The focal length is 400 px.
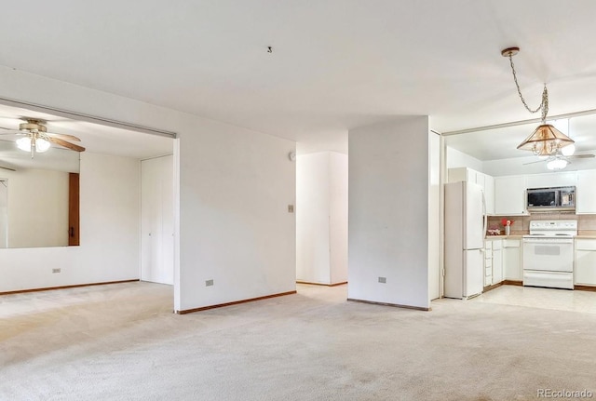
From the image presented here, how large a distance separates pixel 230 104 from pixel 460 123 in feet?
9.88

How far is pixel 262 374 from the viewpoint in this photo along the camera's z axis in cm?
279

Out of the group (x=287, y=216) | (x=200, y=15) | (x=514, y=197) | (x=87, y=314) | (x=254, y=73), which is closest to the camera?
(x=200, y=15)

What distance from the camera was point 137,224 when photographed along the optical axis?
800 centimetres

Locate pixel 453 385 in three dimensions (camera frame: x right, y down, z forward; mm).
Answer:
(1010, 1200, 2600)

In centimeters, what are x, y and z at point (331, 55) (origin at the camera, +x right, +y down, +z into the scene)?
(27, -117, 322)

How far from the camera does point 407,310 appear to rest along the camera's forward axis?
4941 mm

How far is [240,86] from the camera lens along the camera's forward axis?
13.0 ft

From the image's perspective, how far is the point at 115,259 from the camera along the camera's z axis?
763 centimetres

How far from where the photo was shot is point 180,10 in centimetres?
254

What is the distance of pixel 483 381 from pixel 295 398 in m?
1.27

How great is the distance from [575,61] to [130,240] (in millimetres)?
7456

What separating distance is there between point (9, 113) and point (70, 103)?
1.64 meters

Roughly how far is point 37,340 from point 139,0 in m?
3.15

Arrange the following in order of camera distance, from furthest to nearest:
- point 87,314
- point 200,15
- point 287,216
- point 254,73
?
point 287,216 > point 87,314 > point 254,73 > point 200,15

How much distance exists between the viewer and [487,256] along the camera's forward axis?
252 inches

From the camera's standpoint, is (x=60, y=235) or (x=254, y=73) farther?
(x=60, y=235)

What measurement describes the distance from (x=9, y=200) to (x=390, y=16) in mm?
6549

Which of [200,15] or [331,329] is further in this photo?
[331,329]

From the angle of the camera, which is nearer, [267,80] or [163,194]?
[267,80]

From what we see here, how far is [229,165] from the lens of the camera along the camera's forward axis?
17.9 feet

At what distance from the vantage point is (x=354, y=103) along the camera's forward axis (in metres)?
4.54

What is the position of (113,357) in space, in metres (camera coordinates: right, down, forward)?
(-1.46, 1.24, 3.16)
